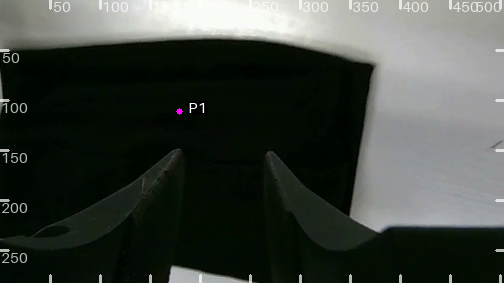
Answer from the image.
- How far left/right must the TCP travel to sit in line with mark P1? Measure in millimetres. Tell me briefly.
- Should be 40 mm to the left.
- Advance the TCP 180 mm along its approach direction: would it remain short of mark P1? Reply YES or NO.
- NO.
